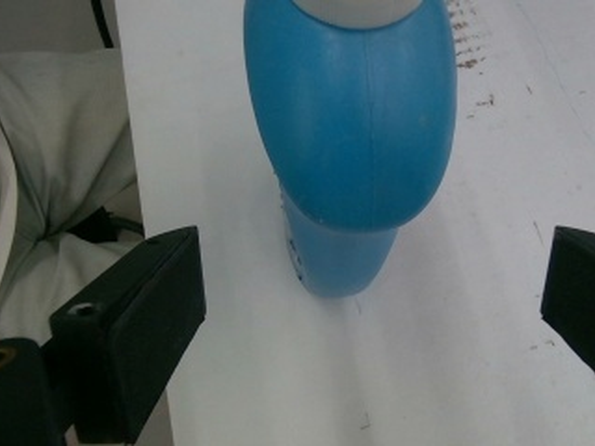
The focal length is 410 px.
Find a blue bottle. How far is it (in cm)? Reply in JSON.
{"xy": [352, 73], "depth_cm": 8.5}
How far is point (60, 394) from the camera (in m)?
0.063
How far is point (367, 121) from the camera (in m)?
0.088
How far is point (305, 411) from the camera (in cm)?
22.0
